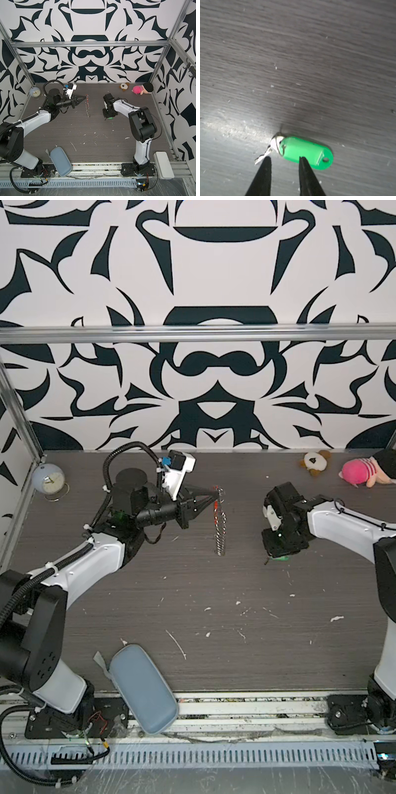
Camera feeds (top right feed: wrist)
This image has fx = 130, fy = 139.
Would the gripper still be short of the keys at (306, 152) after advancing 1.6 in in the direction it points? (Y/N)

N

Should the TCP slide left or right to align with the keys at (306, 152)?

right

